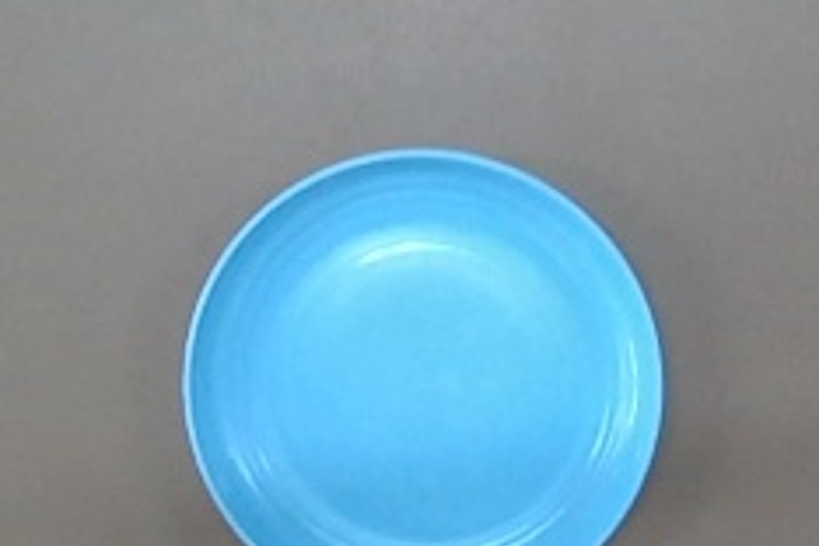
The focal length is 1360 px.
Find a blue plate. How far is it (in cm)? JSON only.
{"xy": [421, 362], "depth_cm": 57.6}
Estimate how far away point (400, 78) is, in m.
0.568
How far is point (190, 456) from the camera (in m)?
0.590
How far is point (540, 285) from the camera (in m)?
0.571
